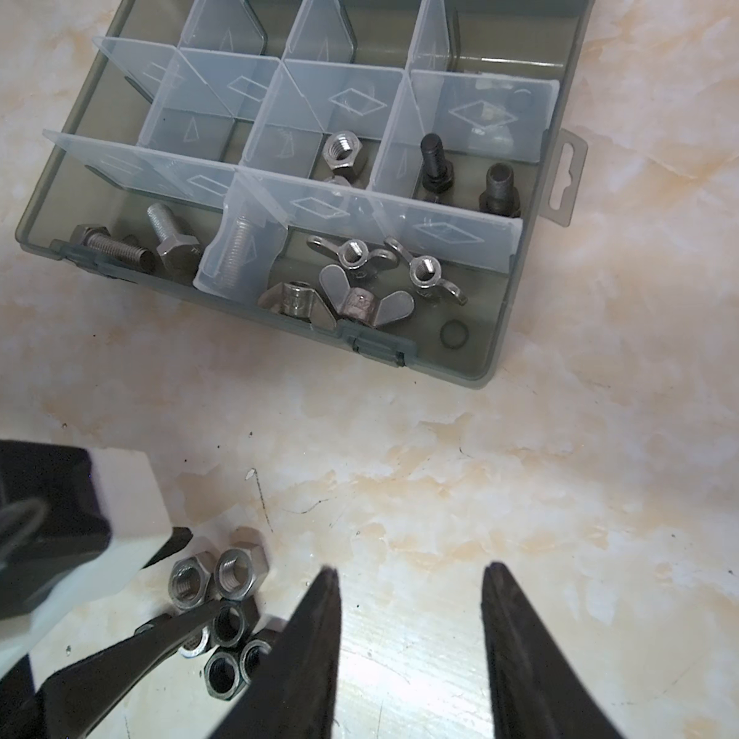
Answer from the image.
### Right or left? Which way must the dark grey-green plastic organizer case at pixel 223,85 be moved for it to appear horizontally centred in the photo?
right

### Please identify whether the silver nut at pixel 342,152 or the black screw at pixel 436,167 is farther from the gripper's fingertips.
silver nut

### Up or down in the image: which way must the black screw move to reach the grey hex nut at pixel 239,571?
down

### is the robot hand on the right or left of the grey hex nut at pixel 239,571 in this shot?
right

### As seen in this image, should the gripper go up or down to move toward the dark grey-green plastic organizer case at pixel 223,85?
up

